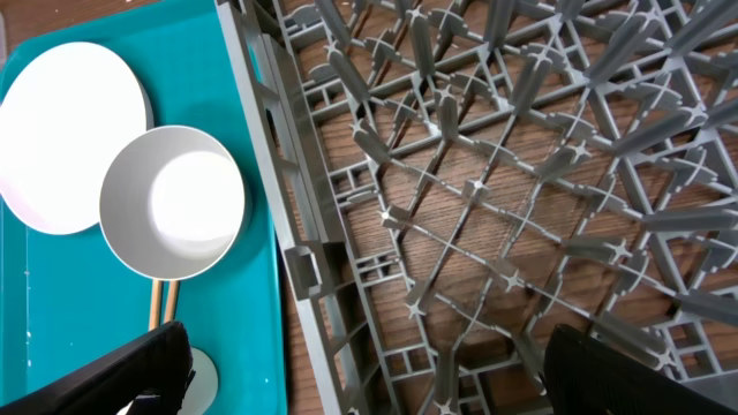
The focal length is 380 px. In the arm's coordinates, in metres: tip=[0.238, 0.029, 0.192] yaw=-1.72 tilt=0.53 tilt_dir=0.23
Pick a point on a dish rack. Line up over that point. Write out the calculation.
Dish rack: pixel (547, 61)
Going straight down, the gripper lands at: (420, 267)
Error right in the image ≈ 0.072 m
Error up in the image ≈ 0.115 m
Image right, in the arm's axes = (cos(yaw), sin(yaw)) = (cos(-1.72), sin(-1.72)) = (-0.149, -0.989)
Image up, in the arm's axes = (-sin(yaw), cos(yaw)) = (0.989, -0.149)
Move = error right * image right + error up * image up = 0.072 * (-0.149, -0.989) + 0.115 * (0.989, -0.149) = (0.103, -0.088) m
Target = tip + move = (0.238, 0.029) + (0.103, -0.088) = (0.341, -0.059) m
Length of the move = sqrt(0.103^2 + (-0.088)^2) = 0.135 m
Already lined up (within 0.02 m)? 0.135 >= 0.02, so no
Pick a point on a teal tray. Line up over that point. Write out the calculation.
Teal tray: pixel (75, 306)
Going straight down, the gripper lands at: (420, 267)
Error right in the image ≈ -0.338 m
Error up in the image ≈ -0.049 m
Image right, in the arm's axes = (cos(yaw), sin(yaw)) = (cos(-1.72), sin(-1.72)) = (-0.149, -0.989)
Image up, in the arm's axes = (-sin(yaw), cos(yaw)) = (0.989, -0.149)
Move = error right * image right + error up * image up = -0.338 * (-0.149, -0.989) + (-0.049) * (0.989, -0.149) = (0.002, 0.342) m
Target = tip + move = (0.238, 0.029) + (0.002, 0.342) = (0.240, 0.371) m
Length of the move = sqrt(0.002^2 + 0.342^2) = 0.342 m
Already lined up (within 0.02 m)? 0.342 >= 0.02, so no
